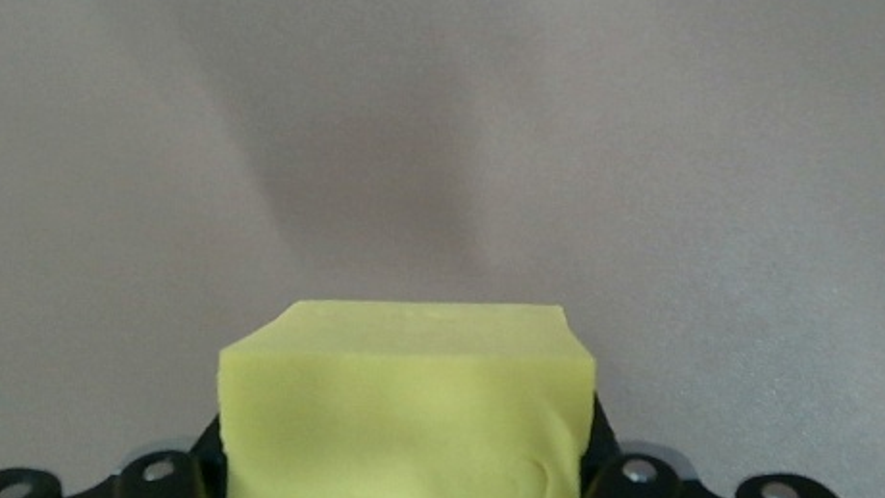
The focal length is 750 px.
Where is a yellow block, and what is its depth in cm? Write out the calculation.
Location: (406, 439)
Edges: (226, 449), (583, 449)
Apparent span = 583 − 226 = 357 px
Real span ≈ 5.9 cm
Depth = focal length × real span ÷ apparent span = 750 × 5.9 ÷ 357 = 12.4 cm
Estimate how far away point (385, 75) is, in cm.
25.6
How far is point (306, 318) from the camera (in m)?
0.154
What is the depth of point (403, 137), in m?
0.259
